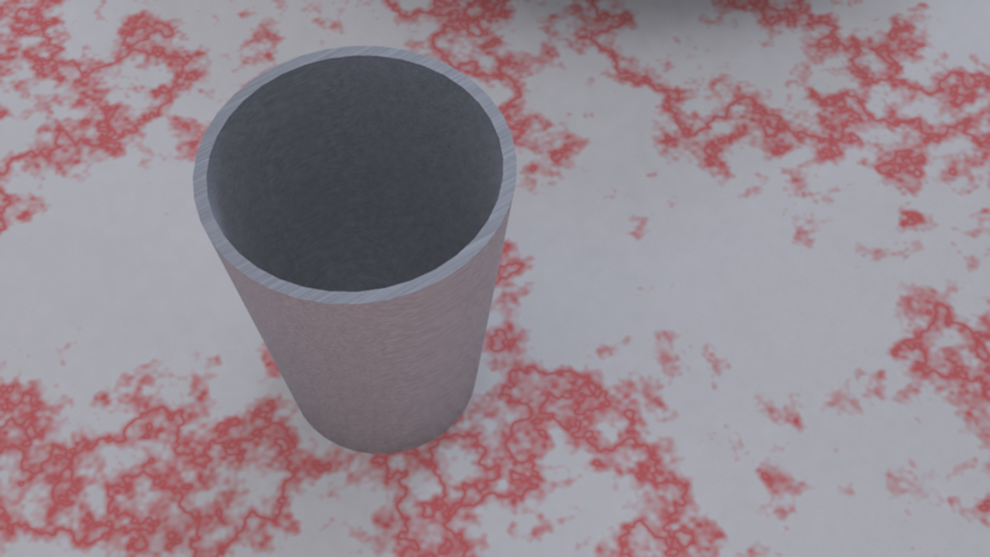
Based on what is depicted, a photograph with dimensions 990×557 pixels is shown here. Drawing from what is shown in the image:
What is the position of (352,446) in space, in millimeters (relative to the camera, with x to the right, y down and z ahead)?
(-37, 44, 399)

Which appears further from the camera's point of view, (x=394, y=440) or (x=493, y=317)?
(x=493, y=317)

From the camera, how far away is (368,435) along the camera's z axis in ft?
1.28

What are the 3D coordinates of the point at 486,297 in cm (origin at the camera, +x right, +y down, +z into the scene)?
(-0.2, 0.5, 35.8)

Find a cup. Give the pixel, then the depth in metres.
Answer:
(363, 217), 0.399 metres

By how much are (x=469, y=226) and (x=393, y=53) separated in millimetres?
50

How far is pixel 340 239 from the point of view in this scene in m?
0.40

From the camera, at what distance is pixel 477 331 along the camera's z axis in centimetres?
36.8

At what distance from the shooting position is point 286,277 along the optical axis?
39.5 centimetres

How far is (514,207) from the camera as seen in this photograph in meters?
0.45

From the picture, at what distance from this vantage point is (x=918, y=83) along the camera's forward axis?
18.48 inches

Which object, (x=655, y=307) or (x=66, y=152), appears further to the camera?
(x=66, y=152)

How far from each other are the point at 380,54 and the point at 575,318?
105 millimetres

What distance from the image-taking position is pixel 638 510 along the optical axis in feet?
1.29

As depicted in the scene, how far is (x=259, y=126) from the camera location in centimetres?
35.9

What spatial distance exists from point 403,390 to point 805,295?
0.13 m

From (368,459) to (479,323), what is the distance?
5.9 cm
